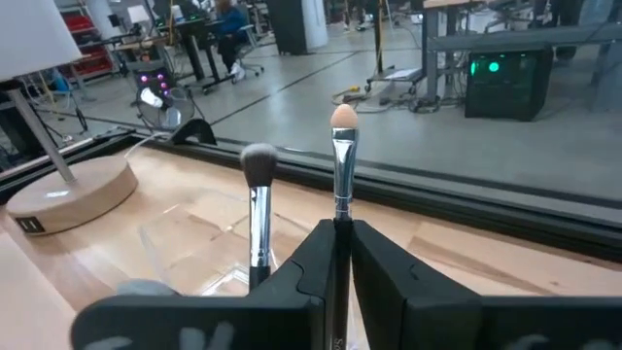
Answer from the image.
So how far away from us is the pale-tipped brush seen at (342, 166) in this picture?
0.104 m
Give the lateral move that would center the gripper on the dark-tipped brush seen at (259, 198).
Left by 0.040 m
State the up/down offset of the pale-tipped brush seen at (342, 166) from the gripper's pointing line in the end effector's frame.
Up by 0.022 m
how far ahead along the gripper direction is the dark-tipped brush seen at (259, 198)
0.067 m
